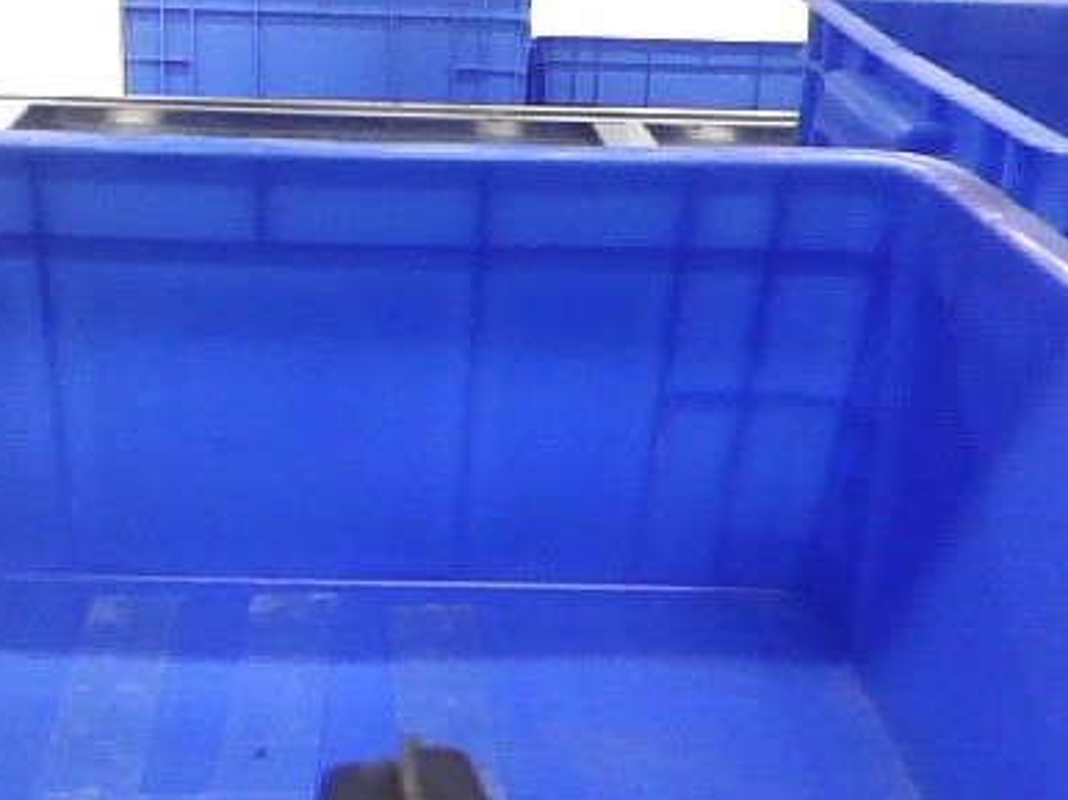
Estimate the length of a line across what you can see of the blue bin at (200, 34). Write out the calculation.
Actual size ≈ 30.9 cm
Edges: (124, 34), (528, 47)
Size in pixels = √((528 - 124)² + (47 - 34)²) = 404 px
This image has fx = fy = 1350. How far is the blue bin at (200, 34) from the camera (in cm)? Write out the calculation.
Distance = focal length · actual size / size in pixels = 1350 · 30.9 / 404 = 103.3 cm
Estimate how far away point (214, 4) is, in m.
1.03
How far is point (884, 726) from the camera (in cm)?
40.3
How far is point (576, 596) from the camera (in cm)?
45.8
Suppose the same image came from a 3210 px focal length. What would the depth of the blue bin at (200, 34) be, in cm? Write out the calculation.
Distance = focal length · actual size / size in pixels = 3210 · 30.9 / 404 = 245.5 cm
